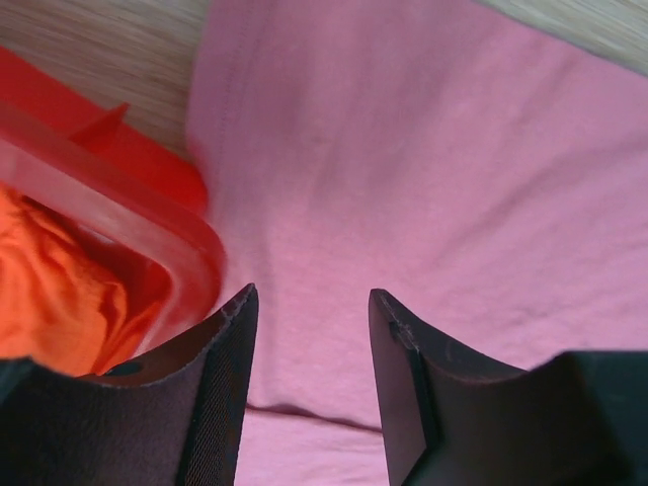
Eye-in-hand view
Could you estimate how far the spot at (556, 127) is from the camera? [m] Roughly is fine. 0.17
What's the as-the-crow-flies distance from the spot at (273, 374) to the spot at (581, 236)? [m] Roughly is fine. 0.19
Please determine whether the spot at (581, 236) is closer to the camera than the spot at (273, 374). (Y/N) Y
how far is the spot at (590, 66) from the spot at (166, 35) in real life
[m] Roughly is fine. 0.17
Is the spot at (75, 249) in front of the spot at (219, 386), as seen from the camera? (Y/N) N
